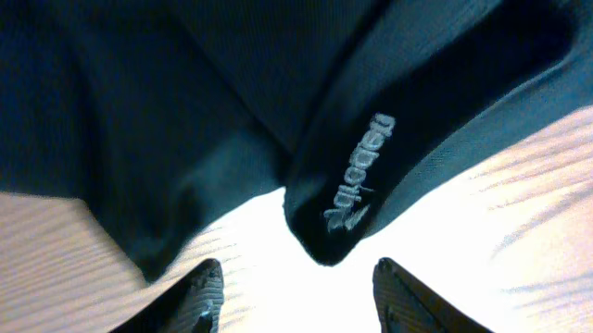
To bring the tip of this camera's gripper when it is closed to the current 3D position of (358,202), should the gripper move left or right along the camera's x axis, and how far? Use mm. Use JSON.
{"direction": "right", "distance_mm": 24}

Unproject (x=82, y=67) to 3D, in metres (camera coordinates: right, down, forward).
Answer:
(-0.065, -0.030, 0.090)

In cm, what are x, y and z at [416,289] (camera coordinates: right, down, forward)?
(2.8, 2.9, 7.0)

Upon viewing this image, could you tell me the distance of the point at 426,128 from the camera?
0.108m

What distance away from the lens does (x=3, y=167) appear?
0.328ft

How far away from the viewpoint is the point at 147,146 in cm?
10.3

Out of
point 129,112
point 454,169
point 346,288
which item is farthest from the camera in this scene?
point 346,288

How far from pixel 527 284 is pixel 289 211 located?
149 mm

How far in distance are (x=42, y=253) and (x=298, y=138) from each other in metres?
0.112

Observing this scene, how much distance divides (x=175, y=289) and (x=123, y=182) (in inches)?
2.19

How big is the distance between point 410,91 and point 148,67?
87mm

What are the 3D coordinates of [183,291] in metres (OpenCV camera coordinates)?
(-0.027, 0.029, 0.069)

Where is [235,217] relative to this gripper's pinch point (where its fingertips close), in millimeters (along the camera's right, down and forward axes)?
(-24, -13, 26)

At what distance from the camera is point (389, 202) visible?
120mm

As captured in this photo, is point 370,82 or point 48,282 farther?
point 48,282

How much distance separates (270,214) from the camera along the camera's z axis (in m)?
0.122

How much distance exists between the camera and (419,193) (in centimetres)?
12.4

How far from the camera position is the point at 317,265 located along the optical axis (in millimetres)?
138

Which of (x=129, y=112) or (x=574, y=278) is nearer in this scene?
(x=129, y=112)

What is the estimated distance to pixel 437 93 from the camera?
106mm

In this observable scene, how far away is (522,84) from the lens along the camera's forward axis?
0.103m

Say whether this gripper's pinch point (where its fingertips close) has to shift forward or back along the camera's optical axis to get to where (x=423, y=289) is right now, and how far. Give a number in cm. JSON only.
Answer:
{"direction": "back", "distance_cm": 2.5}

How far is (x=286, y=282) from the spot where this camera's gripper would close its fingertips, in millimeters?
52

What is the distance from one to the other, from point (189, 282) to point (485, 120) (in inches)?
4.36

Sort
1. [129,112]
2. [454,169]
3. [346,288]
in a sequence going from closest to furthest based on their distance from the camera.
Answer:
[129,112] < [454,169] < [346,288]

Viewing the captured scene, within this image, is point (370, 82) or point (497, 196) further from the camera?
point (497, 196)

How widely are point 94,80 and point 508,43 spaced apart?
0.446 ft
